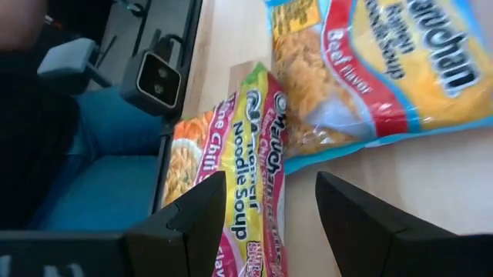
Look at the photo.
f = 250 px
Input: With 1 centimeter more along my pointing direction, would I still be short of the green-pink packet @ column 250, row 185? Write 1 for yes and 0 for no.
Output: 1
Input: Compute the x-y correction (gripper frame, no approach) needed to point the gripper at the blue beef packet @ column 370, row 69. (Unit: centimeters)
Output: right 5.8 centimeters, up 4.4 centimeters
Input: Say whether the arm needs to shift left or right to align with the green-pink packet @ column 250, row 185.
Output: left
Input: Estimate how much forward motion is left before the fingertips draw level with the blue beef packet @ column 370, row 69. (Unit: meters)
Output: 0.051 meters
